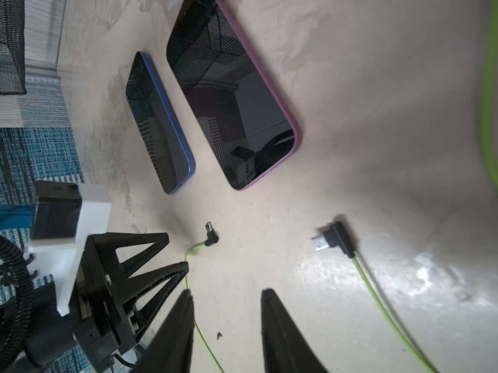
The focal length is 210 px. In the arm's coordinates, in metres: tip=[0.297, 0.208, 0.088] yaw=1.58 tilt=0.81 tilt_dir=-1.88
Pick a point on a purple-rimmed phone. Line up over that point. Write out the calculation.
Purple-rimmed phone: at (246, 121)
Spot straight below the gripper: (306, 243)
Offset right in the image ≈ -0.049 m
Offset up in the image ≈ 0.078 m
Image right, in the arm's axes = (cos(yaw), sin(yaw)) = (cos(1.58), sin(1.58)) = (-0.009, 1.000)
Image up, in the arm's axes = (-sin(yaw), cos(yaw)) = (-1.000, -0.009)
Move = offset right × image right + offset up × image up = -0.049 × (-0.009, 1.000) + 0.078 × (-1.000, -0.009) = (-0.078, -0.050) m
Goal = tip + move = (0.297, 0.208) + (-0.078, -0.050) = (0.219, 0.158) m
Length of the move = √((-0.078)² + (-0.050)²) = 0.093 m
Lined up before moving (within 0.02 m)? 0.093 ≥ 0.02, so no
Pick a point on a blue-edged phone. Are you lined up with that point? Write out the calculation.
Blue-edged phone: at (166, 143)
Spot straight below the gripper: (306, 243)
Offset right in the image ≈ -0.168 m
Offset up in the image ≈ 0.060 m
Image right, in the arm's axes = (cos(yaw), sin(yaw)) = (cos(1.58), sin(1.58)) = (-0.009, 1.000)
Image up, in the arm's axes = (-sin(yaw), cos(yaw)) = (-1.000, -0.009)
Move = offset right × image right + offset up × image up = -0.168 × (-0.009, 1.000) + 0.060 × (-1.000, -0.009) = (-0.058, -0.169) m
Goal = tip + move = (0.297, 0.208) + (-0.058, -0.169) = (0.239, 0.039) m
Length of the move = √((-0.058)² + (-0.169)²) = 0.179 m
Lined up (within 0.02 m)? 0.179 ≥ 0.02, so no
